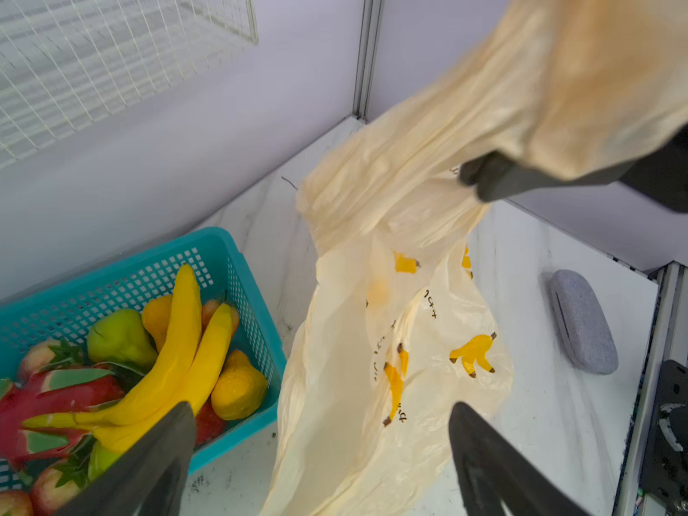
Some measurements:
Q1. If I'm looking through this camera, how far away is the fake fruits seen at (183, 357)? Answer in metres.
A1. Somewhere near 0.323 metres.

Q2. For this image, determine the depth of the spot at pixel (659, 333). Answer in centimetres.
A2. Close to 51.5 centimetres.

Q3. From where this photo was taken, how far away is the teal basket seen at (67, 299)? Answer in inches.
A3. I'd estimate 13.8 inches.

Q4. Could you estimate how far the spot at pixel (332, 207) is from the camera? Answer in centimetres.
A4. Close to 9.6 centimetres.

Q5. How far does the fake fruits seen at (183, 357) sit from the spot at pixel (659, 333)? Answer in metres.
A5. ~0.728 metres

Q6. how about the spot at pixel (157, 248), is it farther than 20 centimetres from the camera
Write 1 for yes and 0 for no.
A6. 1

